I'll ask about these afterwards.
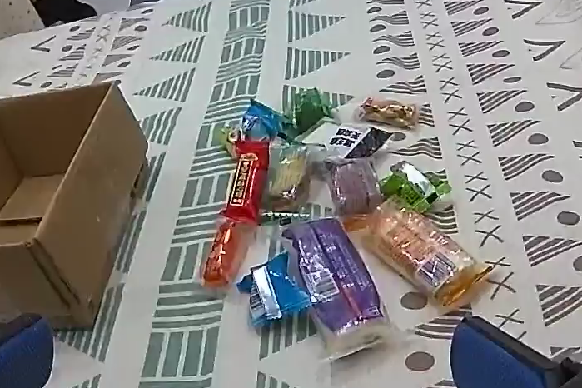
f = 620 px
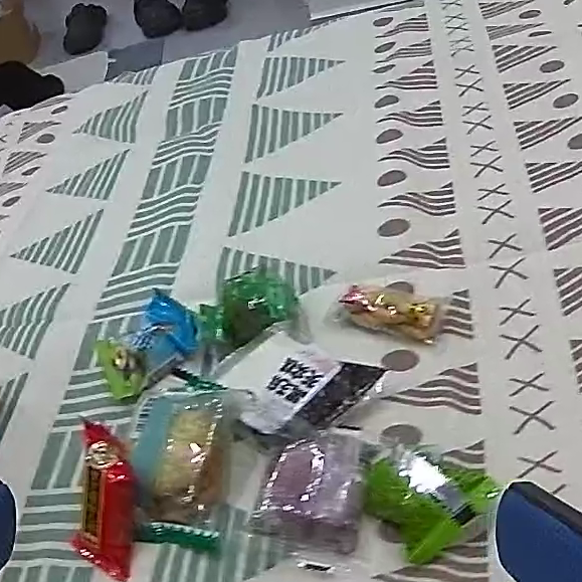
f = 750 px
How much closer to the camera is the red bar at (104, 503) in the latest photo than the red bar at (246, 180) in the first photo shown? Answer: 174 millimeters
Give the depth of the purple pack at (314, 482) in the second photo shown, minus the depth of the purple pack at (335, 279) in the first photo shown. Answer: -115 millimeters
